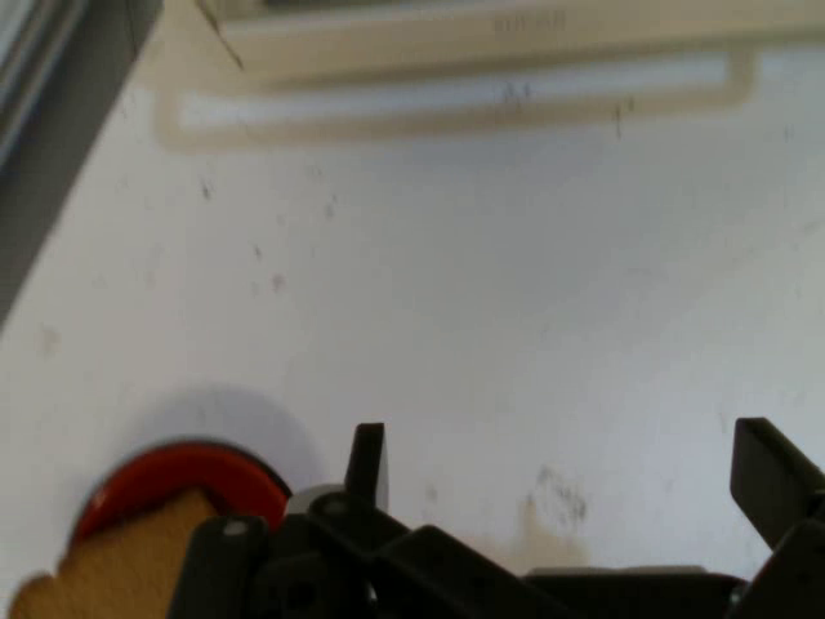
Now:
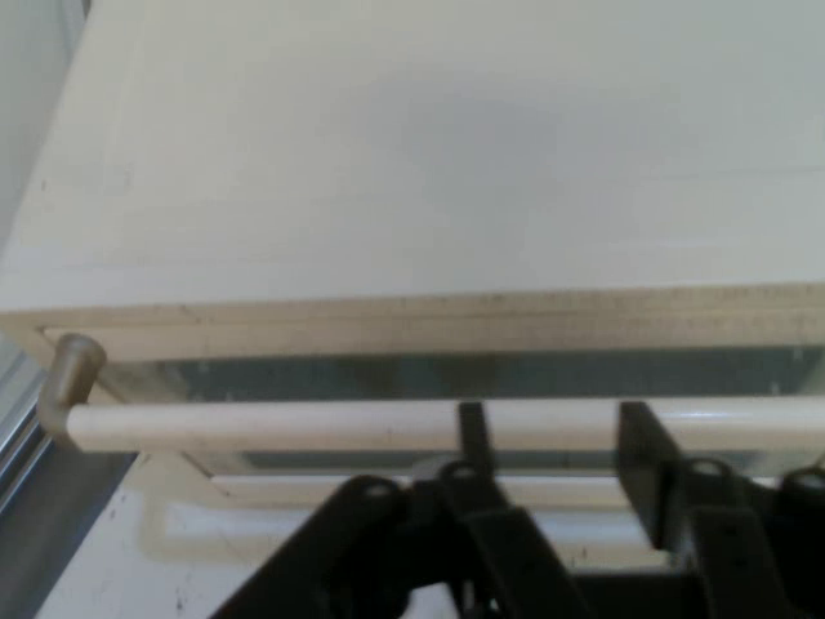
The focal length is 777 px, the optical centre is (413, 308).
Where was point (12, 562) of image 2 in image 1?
[29, 174]
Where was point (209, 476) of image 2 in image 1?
[216, 26]
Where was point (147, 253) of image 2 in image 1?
out of view
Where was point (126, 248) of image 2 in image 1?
out of view
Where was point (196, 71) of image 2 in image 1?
out of view
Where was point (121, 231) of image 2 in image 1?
out of view
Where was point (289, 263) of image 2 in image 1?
out of view
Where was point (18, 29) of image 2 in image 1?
out of view
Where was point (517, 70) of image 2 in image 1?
out of view
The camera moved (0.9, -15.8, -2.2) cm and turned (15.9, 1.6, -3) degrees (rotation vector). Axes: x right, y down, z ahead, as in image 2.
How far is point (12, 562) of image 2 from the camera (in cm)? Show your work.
In image 1: (29, 174)
Lens distortion: small
Without the rotation = (29, 174) rotated by (-15.9, -1.6, 3) degrees = (9, 370)
Disparity in y = 370 - 562 = -192 px
Pixels from centre = 370 - 308 = 62 px
Depth = (focal length · move down - pixels from centre · move ahead) / disparity = (777 · (-15.8) - 62 · (-2.2)) / (-192) = (-12276.6 - (-136.4)) / (-192) = -12140.2 / (-192) = 63.2 cm
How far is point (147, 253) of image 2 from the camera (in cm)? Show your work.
In image 1: out of view, so can't triangulate
Depth ≈ 35.6 cm
